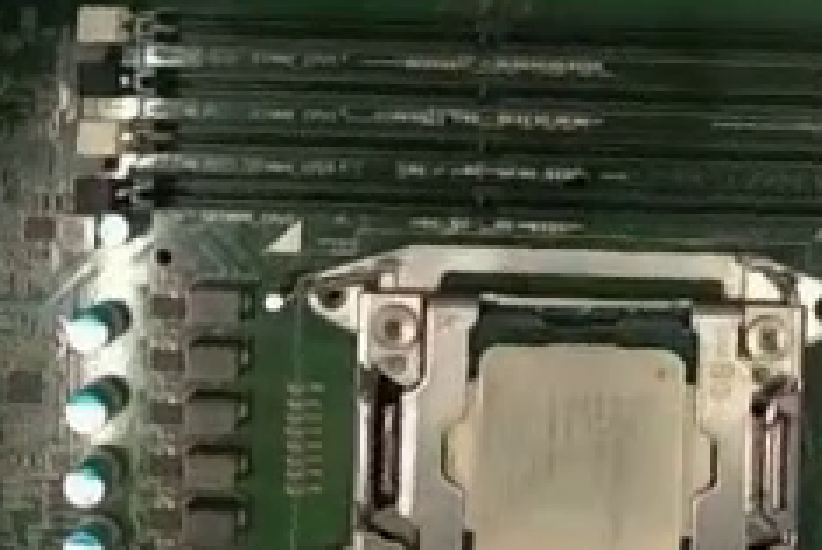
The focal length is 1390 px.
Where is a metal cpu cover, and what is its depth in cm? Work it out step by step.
Position in the image: (571, 411)
Endpoints: (357, 442), (795, 453)
Size in the image = sqrt((795 - 357)**2 + (453 - 442)**2) = 438 px
Actual size ~ 8.1 cm
Distance = focal length * actual size / size in the image = 1390 * 8.1 / 438 = 25.7 cm
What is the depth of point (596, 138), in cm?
26.2
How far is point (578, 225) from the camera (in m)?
0.26
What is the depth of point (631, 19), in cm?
26.1
